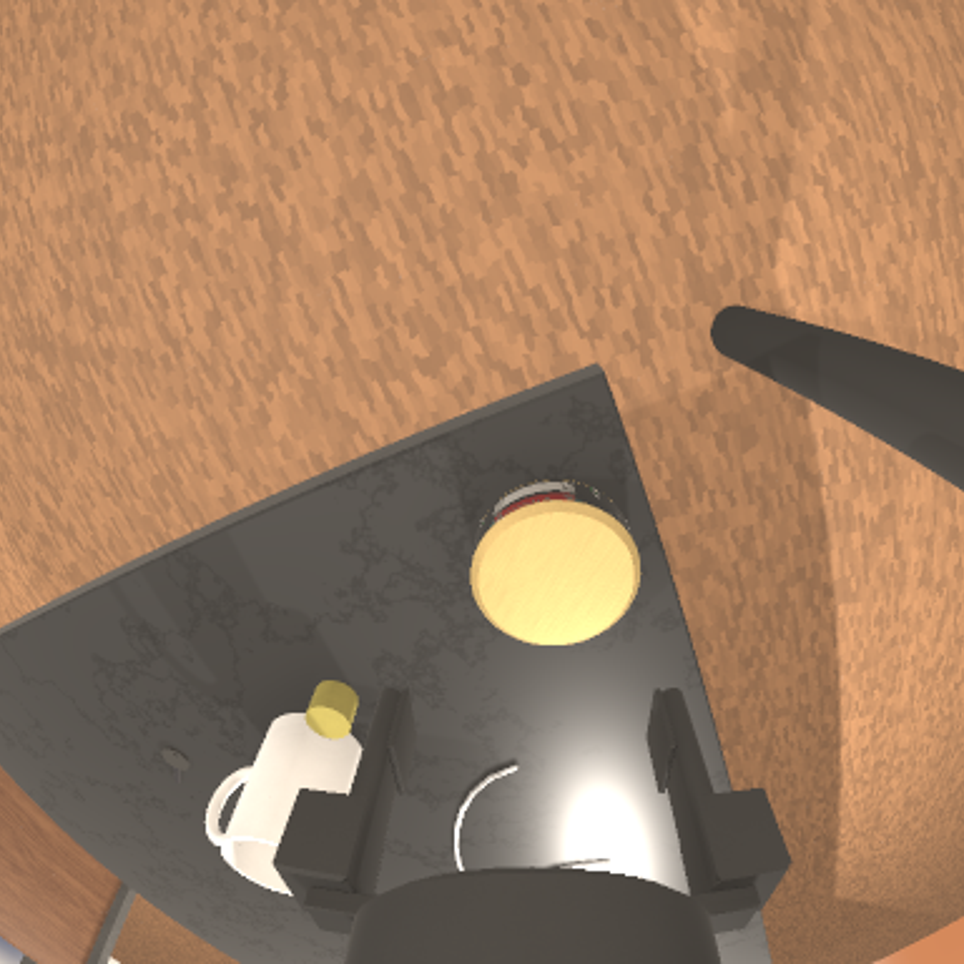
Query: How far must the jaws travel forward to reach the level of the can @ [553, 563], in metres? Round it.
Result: 0.12 m
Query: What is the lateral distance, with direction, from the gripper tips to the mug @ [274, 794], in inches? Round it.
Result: left: 6 in
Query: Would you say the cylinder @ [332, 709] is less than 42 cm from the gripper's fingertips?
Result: yes
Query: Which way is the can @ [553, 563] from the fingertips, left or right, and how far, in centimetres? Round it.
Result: right: 1 cm
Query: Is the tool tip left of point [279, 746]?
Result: no
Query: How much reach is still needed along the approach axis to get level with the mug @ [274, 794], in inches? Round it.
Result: 3 in
